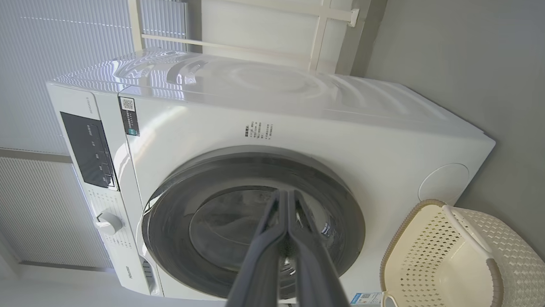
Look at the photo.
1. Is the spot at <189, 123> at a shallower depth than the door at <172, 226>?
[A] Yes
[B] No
A
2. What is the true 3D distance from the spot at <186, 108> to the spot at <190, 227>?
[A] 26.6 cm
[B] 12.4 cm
A
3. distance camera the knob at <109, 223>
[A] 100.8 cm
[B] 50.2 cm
B
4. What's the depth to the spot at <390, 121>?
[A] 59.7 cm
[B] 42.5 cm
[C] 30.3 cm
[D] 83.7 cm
B
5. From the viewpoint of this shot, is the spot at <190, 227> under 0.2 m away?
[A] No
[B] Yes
A
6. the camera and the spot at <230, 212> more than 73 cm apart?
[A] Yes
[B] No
B
